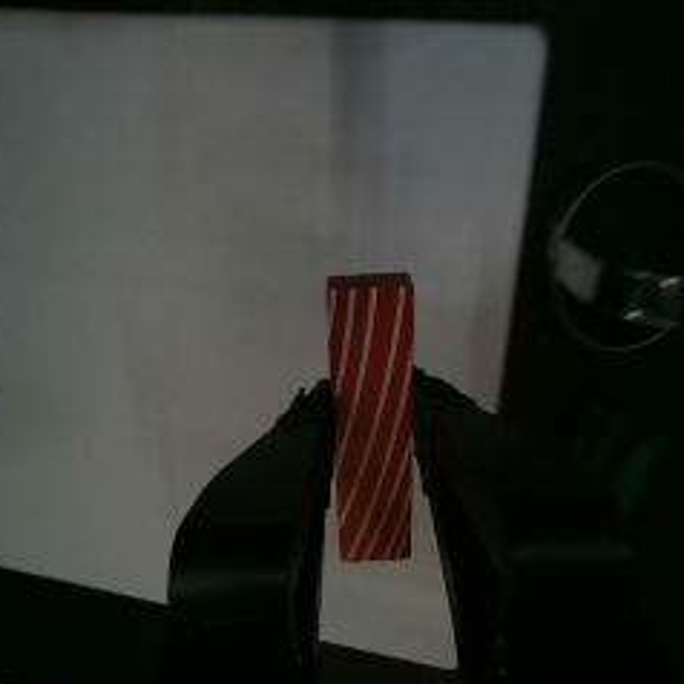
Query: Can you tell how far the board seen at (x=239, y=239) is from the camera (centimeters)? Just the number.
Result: 24.1
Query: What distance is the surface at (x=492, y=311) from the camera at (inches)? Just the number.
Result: 8.9
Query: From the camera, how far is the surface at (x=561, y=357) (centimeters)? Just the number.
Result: 22.7
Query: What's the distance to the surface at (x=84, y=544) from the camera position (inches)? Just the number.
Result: 13.1
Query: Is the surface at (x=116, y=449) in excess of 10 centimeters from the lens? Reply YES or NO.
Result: YES
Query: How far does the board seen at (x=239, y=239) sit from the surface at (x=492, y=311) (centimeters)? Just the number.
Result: 13.4
